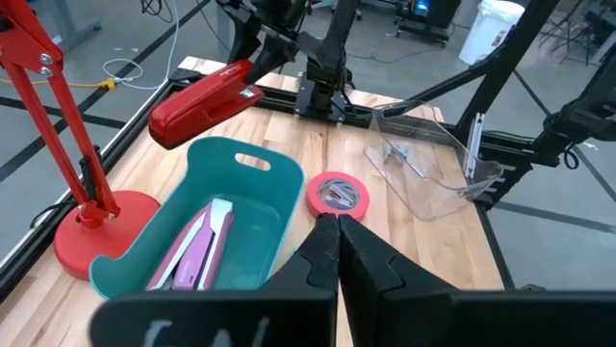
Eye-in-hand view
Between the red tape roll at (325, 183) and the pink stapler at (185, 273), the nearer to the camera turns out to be the pink stapler.
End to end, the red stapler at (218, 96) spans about 140 mm.
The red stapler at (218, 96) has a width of 57 mm.
